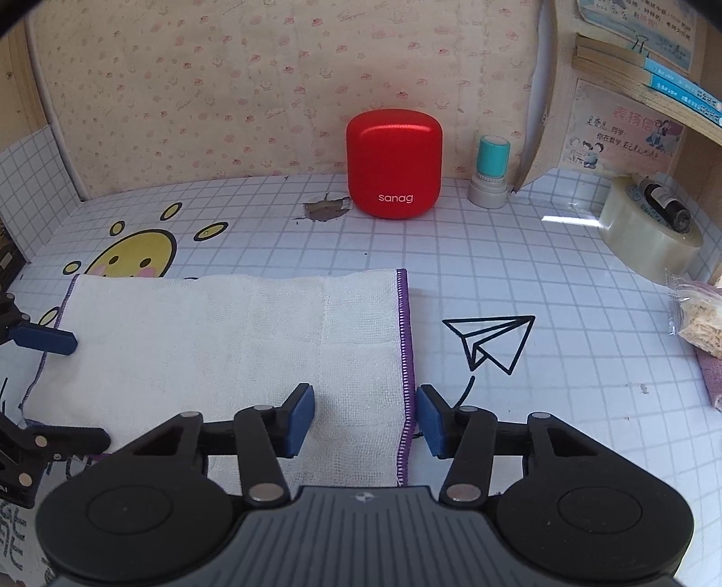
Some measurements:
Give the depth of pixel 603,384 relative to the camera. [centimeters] 15.9 cm
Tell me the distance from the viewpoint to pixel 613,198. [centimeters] 22.4 cm
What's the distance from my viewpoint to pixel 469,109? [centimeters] 24.9 cm
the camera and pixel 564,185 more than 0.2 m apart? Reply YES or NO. YES
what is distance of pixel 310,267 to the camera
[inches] 9.1 in
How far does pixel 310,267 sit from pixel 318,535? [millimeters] 201 mm
